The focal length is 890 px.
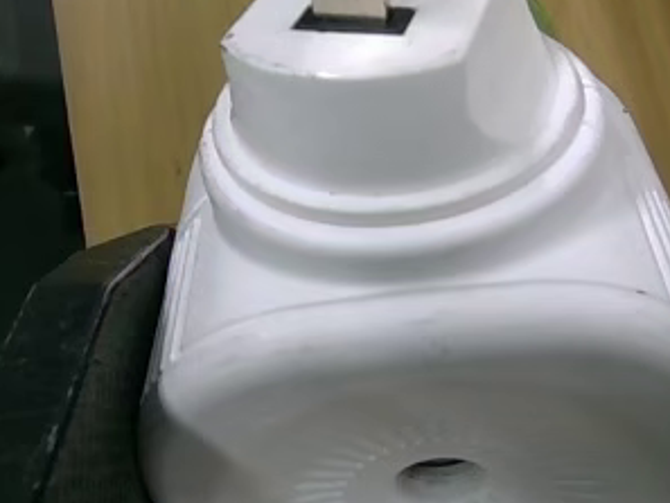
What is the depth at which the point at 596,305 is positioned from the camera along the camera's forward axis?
0.231 ft

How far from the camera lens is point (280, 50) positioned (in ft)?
0.242

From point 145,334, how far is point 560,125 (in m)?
0.044

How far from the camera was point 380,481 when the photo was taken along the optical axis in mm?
84

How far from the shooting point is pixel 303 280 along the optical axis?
7.6cm

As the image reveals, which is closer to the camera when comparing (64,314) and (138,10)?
(64,314)

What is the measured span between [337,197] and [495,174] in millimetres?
13

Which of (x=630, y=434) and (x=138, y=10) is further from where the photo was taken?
(x=138, y=10)

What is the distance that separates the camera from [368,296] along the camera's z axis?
0.074m

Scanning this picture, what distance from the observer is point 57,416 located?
6.6cm

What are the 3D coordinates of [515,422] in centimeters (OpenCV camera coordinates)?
(1.5, 1.4, 7.7)

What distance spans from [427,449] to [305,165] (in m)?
0.027

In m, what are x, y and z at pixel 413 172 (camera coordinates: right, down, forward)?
(0.006, -0.007, 0.072)

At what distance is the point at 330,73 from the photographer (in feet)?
0.226

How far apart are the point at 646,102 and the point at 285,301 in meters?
0.263

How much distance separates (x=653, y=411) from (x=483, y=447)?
0.049ft

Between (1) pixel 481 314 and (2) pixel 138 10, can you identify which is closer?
(1) pixel 481 314

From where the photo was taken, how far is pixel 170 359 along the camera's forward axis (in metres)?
0.080

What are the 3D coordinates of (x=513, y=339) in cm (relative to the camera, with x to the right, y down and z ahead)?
(1.4, 0.7, 7.1)

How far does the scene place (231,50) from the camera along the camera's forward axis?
77 millimetres
